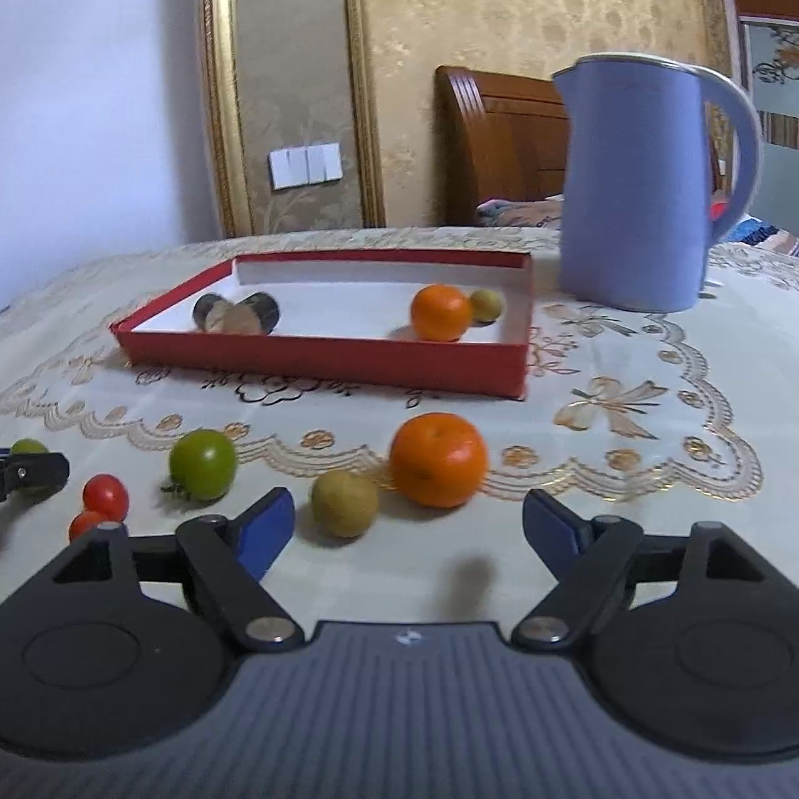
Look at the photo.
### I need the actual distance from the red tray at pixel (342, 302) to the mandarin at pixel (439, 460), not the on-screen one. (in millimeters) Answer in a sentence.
As the crow flies, the red tray at pixel (342, 302) to the mandarin at pixel (439, 460) is 266 millimeters.

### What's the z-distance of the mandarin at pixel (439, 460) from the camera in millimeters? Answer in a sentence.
From the viewpoint of this photo, the mandarin at pixel (439, 460) is 193 millimeters away.

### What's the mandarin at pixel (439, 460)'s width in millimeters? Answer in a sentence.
Measured across, the mandarin at pixel (439, 460) comes to 43 millimeters.

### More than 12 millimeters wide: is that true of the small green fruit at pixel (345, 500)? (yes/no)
Yes

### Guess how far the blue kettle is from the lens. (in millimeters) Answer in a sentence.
Looking through the camera, the blue kettle is about 360 millimeters away.

